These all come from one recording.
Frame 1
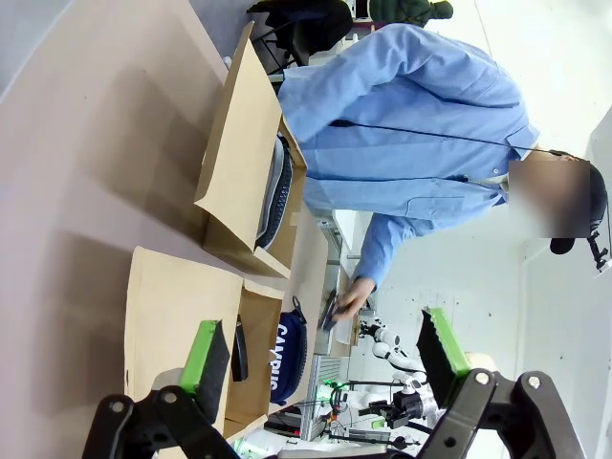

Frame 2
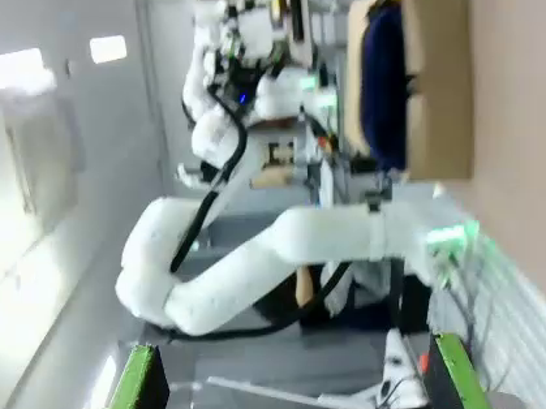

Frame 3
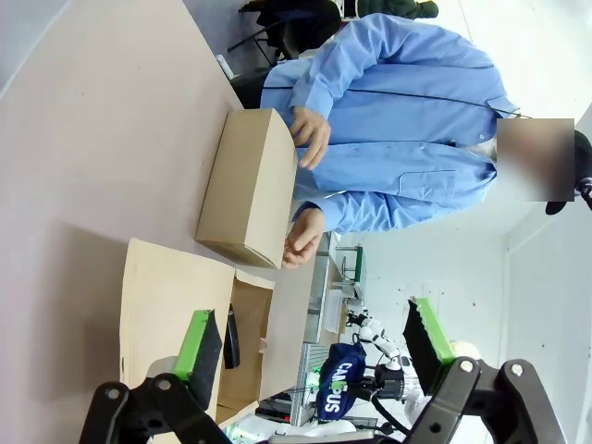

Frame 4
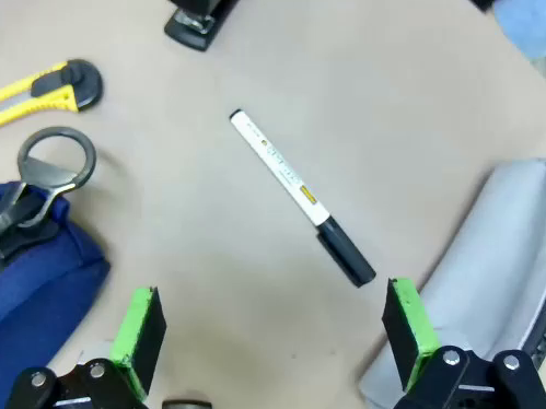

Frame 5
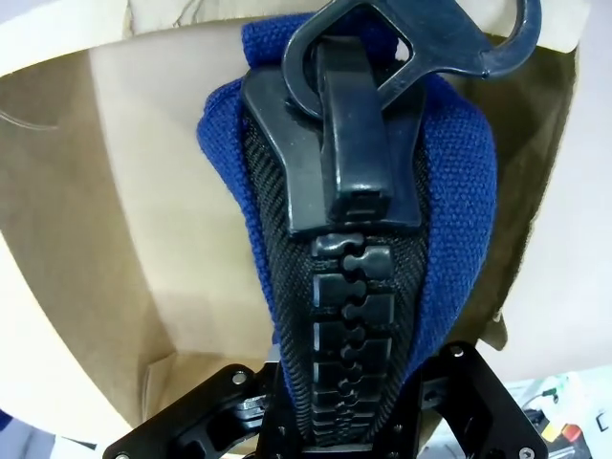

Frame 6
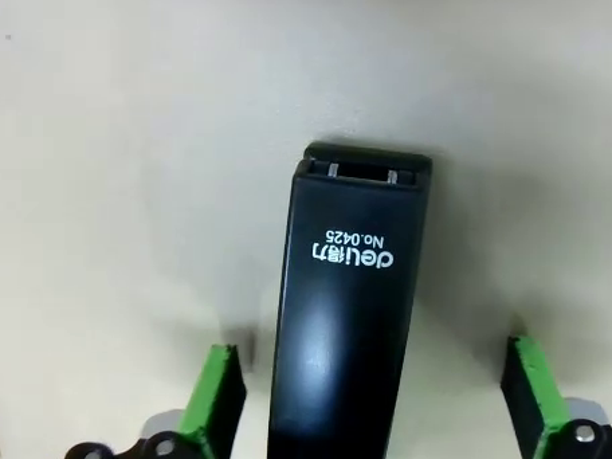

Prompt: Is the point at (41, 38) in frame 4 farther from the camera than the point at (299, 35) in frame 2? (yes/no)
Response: no

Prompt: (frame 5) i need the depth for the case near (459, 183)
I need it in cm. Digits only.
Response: 5.9

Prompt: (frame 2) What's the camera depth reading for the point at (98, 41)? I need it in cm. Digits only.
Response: 361.1

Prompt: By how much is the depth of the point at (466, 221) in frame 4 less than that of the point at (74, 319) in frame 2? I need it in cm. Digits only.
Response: 264.2

